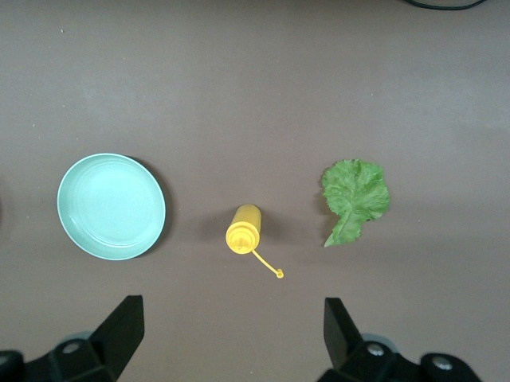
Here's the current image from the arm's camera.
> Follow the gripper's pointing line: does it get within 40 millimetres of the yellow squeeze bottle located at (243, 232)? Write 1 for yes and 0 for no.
1
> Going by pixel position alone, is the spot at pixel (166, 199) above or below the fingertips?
above
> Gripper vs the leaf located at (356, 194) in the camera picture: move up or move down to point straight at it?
up
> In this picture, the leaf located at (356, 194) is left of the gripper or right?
right
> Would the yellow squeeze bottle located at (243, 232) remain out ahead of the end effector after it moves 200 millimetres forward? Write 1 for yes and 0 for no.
1
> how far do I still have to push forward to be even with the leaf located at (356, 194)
387 millimetres
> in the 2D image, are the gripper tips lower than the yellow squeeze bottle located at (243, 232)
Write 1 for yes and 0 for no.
1
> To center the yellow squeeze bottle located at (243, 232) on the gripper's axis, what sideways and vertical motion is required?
left by 5 millimetres; down by 26 millimetres
